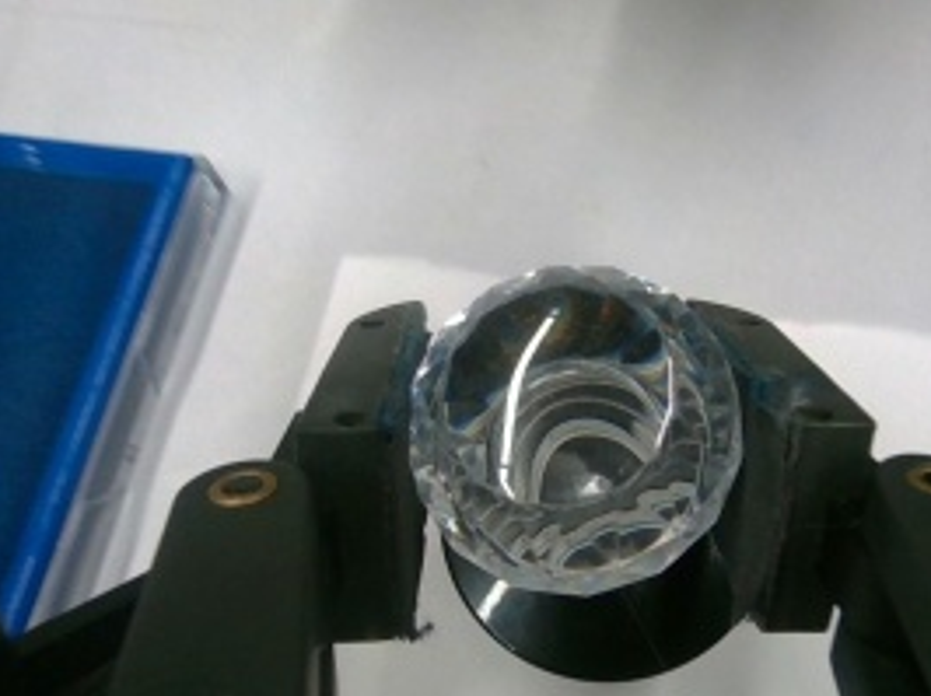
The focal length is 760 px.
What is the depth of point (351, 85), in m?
0.20
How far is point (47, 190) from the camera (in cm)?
18.1
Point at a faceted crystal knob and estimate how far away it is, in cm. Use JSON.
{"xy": [579, 435], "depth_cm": 9.7}
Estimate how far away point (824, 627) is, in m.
0.09
